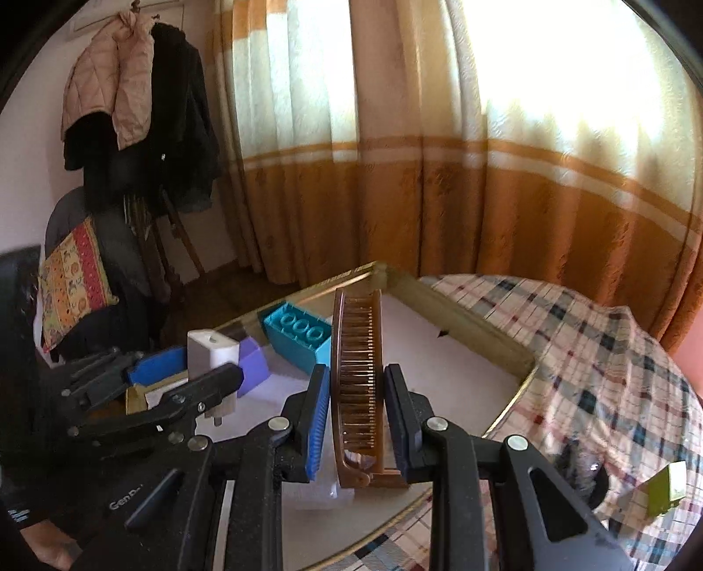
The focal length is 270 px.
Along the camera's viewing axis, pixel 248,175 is 1.16 m out.
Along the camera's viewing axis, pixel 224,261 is 1.67 m out.
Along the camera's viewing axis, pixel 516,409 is 0.19 m out.
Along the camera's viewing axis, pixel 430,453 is 0.07 m out.
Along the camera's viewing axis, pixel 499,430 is 0.18 m out.
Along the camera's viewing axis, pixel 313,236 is 1.04 m out.
